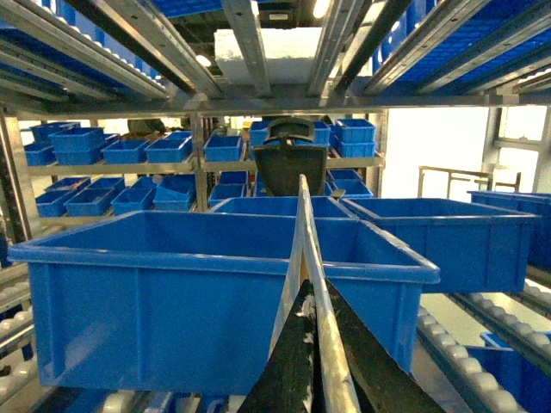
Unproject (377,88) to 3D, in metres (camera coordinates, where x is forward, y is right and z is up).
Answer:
(0.936, 0.256, 0.347)

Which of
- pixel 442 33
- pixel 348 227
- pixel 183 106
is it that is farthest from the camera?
pixel 183 106

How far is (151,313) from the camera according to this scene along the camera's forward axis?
0.387 metres

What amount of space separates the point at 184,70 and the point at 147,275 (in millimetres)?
536

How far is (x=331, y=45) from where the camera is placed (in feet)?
2.048

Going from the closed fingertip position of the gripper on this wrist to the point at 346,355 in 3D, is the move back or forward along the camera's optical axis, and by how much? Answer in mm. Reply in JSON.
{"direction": "back", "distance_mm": 31}

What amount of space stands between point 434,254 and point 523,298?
0.250 meters

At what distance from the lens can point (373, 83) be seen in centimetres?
91.1

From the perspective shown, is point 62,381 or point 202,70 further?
point 202,70

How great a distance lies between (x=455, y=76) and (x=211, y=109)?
66.3cm

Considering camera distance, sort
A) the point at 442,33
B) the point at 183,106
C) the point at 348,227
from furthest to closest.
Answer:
the point at 183,106 → the point at 348,227 → the point at 442,33

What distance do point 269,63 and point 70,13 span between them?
400 millimetres

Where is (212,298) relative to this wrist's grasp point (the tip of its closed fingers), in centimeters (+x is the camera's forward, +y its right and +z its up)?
(28.0, -8.7, -7.0)

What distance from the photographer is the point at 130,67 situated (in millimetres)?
799

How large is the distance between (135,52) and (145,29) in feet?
0.649

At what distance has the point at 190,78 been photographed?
2.692ft

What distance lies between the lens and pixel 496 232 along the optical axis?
0.725 metres

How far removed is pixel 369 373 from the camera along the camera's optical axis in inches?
2.54

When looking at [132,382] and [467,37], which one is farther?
[467,37]

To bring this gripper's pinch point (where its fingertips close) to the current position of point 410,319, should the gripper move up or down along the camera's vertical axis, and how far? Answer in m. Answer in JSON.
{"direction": "down", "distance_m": 0.095}

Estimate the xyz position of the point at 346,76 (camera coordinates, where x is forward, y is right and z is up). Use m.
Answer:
(0.897, 0.164, 0.364)

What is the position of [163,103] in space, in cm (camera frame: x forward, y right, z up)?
(102.5, -35.9, 33.4)

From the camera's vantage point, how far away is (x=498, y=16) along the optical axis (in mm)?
591

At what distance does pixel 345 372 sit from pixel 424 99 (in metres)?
1.116

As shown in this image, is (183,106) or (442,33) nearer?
(442,33)

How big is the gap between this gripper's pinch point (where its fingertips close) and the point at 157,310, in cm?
33.3

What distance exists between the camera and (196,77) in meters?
0.805
